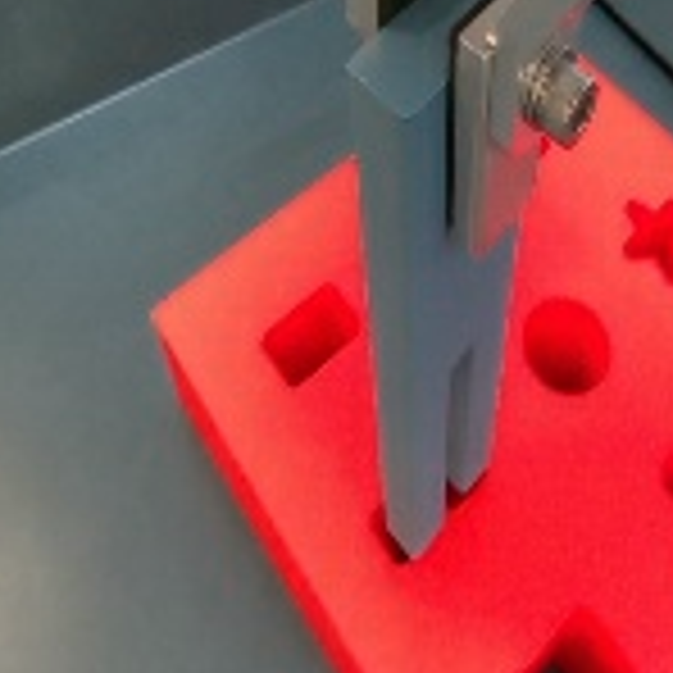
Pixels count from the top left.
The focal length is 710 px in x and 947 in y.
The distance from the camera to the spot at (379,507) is 25.2 cm.
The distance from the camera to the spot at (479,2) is 12.5 cm.
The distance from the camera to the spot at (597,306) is 28.2 cm.
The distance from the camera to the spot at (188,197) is 38.9 cm.
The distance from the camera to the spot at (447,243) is 14.8 cm.
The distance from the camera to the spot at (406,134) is 11.9 cm.
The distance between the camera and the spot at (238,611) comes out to 28.8 cm.
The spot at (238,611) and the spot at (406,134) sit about 20.7 cm from each other.
